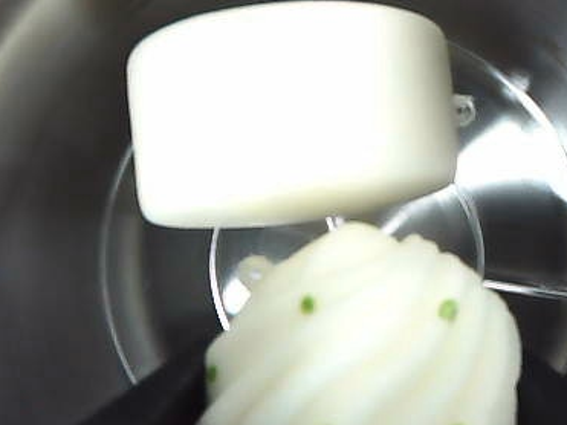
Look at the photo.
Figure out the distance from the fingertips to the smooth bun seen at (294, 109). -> 5 cm
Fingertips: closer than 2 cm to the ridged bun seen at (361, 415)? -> no
